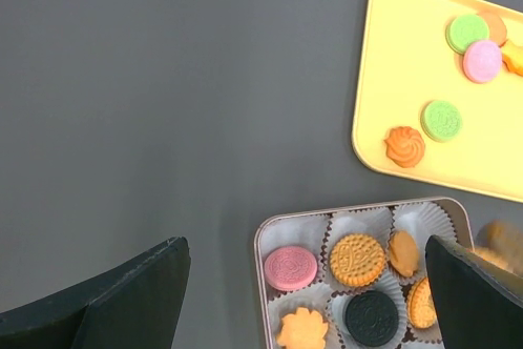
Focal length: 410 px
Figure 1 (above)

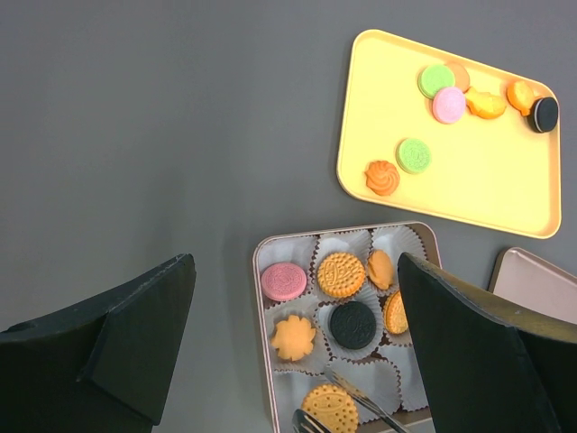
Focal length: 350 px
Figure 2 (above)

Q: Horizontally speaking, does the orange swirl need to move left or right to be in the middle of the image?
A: Left.
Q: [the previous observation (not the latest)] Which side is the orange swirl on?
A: Right.
